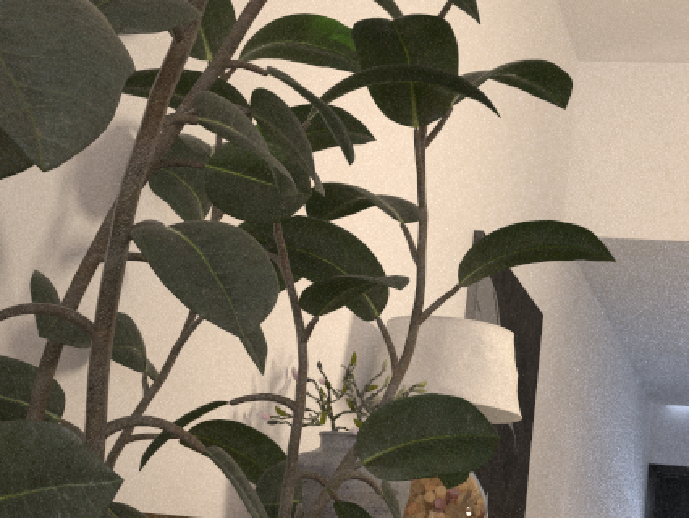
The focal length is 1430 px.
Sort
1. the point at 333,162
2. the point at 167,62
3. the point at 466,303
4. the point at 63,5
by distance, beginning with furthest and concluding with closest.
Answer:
1. the point at 466,303
2. the point at 333,162
3. the point at 167,62
4. the point at 63,5

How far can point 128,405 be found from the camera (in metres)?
2.30

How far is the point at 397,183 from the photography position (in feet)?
12.1

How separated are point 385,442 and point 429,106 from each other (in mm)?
416

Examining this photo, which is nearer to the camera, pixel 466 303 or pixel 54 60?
pixel 54 60

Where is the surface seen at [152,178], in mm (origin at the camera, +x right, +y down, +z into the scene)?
(-299, -126, 2293)

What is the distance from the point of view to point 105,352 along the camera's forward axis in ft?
3.54

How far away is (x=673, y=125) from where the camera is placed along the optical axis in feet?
20.4

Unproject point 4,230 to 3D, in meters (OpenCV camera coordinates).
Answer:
(-0.44, -0.04, 1.93)

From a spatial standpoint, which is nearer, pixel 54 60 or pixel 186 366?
pixel 54 60

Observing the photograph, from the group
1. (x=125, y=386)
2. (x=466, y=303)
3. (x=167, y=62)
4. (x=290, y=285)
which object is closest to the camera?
(x=167, y=62)

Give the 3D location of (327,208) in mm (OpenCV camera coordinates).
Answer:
(-22, -69, 1940)

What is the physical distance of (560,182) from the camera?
6.10 m

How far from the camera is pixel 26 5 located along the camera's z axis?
516 mm

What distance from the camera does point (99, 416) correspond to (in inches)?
42.8

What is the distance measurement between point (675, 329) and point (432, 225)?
414 cm

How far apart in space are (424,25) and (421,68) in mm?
56

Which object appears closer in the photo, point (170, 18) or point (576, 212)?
point (170, 18)

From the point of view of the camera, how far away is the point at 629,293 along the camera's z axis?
7.14 m

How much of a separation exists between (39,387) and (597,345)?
6.33 meters

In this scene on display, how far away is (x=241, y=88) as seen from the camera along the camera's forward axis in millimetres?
2672

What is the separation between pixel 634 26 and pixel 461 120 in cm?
193

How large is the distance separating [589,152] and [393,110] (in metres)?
4.66
